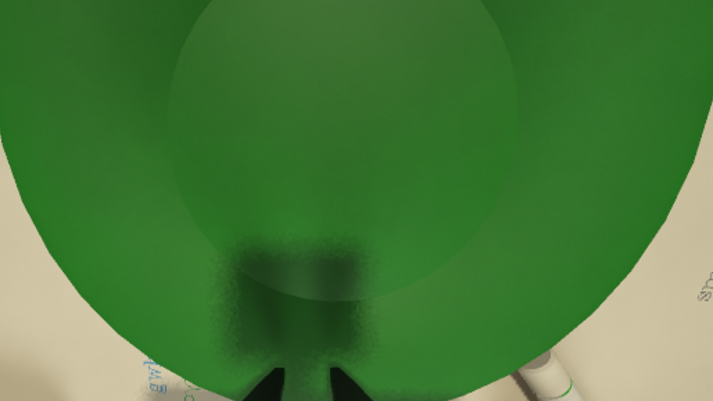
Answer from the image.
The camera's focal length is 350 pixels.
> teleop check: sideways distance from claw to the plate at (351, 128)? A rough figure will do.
right: 13 millimetres
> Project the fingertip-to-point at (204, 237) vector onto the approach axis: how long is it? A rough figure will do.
~7 millimetres
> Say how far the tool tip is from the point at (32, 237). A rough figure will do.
~105 millimetres
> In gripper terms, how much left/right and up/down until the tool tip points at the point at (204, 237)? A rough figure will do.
left: 34 millimetres, then up: 43 millimetres
